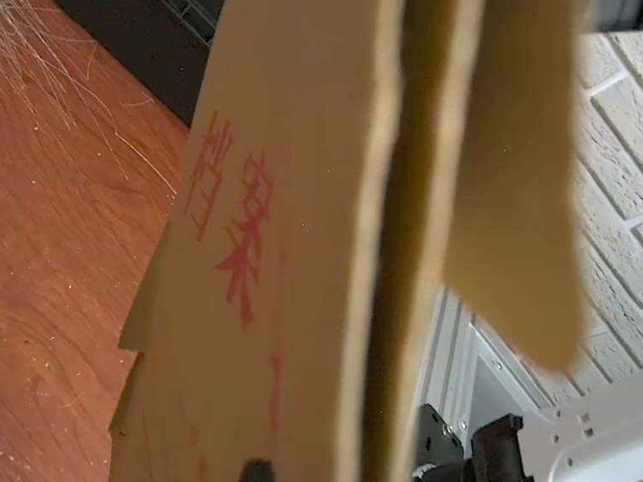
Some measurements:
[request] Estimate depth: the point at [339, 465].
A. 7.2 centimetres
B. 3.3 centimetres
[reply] A
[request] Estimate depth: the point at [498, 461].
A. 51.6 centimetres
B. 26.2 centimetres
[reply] A
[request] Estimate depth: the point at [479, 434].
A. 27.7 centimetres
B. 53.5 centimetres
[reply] B
